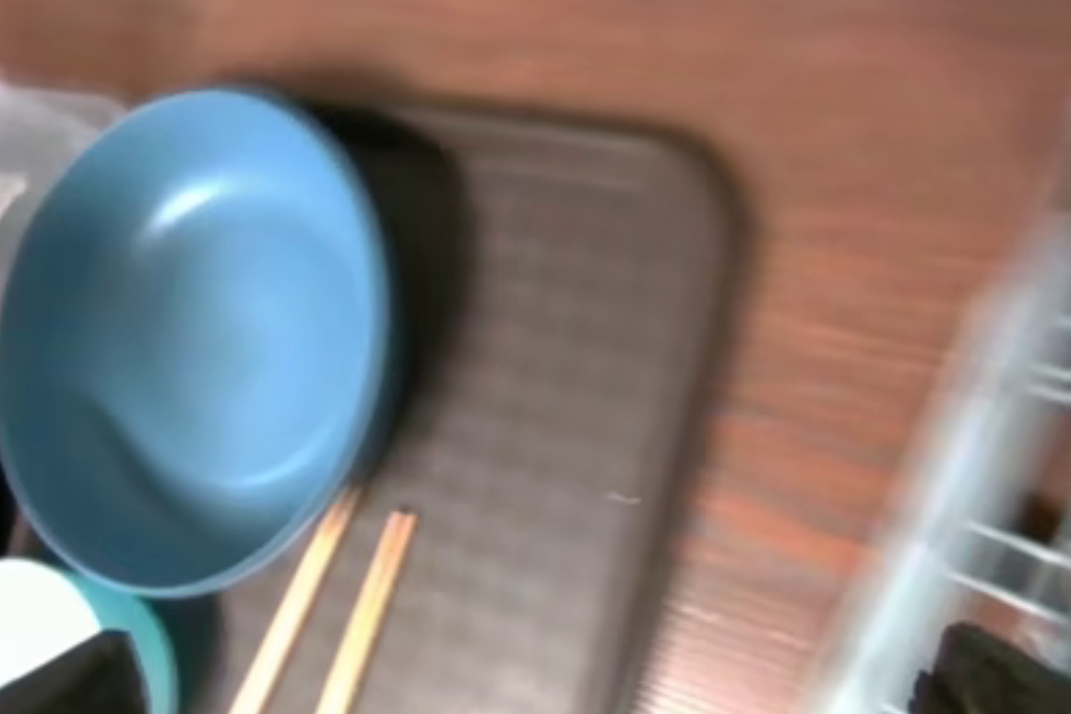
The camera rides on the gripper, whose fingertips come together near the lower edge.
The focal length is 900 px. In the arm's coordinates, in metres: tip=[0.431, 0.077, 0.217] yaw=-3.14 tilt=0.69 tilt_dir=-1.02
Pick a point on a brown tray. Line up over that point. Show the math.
Brown tray: at (557, 217)
Where the gripper would land: (788, 576)
Offset right in the picture ≈ -0.081 m
Offset up in the picture ≈ 0.131 m
Picture right, in the arm's axes = (cos(yaw), sin(yaw)) = (cos(-3.14), sin(-3.14)) = (-1.000, -0.002)
Picture up, in the arm's axes = (-sin(yaw), cos(yaw)) = (0.002, -1.000)
Move = offset right * picture right + offset up * picture up = -0.081 * (-1.000, -0.002) + 0.131 * (0.002, -1.000) = (0.081, -0.131) m
Goal = tip + move = (0.431, 0.077) + (0.081, -0.131) = (0.512, -0.054) m
Distance to move = sqrt(0.081^2 + (-0.131)^2) = 0.154 m
Lined up before moving (within 0.02 m)? 0.154 >= 0.02, so no
